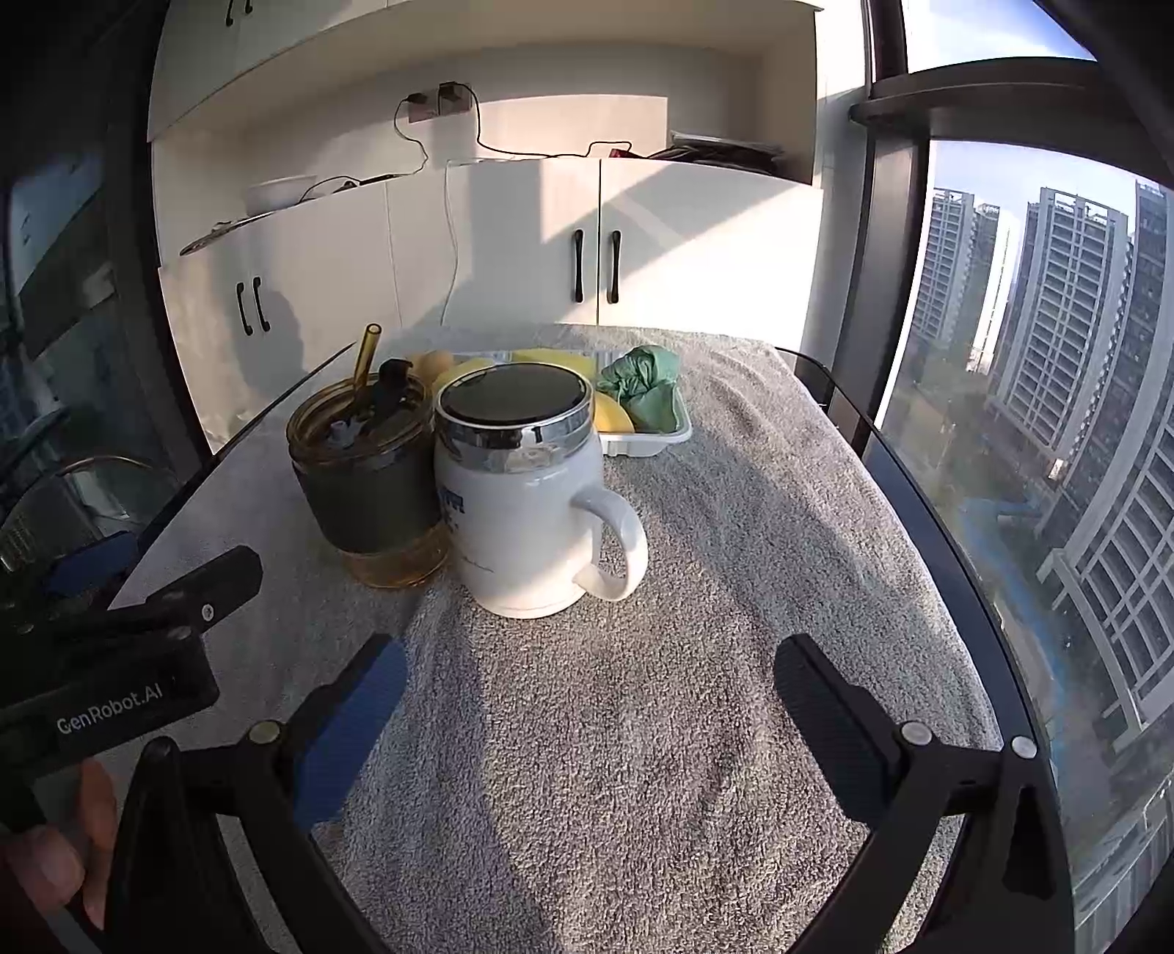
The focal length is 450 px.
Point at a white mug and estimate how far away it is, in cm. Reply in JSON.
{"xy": [527, 505], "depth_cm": 19.8}
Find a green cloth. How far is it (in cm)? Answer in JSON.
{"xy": [642, 379], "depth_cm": 39.5}
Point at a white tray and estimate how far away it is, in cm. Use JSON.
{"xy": [617, 445], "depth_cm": 35.9}
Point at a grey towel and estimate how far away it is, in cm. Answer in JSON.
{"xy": [596, 776], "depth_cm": 17.7}
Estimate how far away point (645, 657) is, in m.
0.229
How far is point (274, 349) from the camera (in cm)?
79.1
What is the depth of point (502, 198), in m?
0.611
